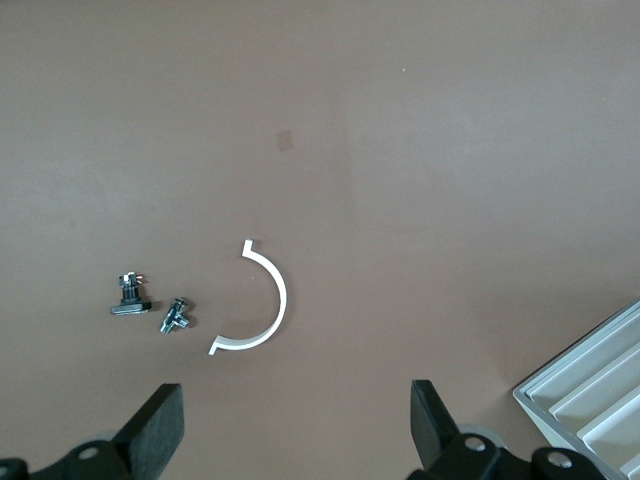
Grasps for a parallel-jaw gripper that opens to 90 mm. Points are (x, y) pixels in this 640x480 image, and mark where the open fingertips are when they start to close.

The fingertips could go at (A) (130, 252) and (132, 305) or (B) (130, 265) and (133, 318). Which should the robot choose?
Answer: B

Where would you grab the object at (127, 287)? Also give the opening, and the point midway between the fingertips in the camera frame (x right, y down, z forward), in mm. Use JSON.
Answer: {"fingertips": [[120, 269], [145, 317]], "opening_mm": 86, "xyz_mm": [-304, 79, 616]}

